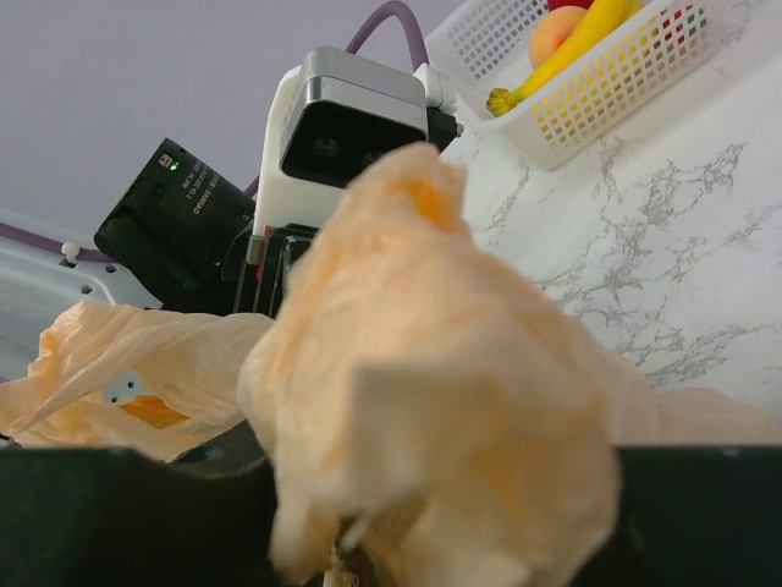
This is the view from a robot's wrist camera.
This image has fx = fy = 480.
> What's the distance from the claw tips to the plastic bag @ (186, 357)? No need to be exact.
Approximately 6 cm.
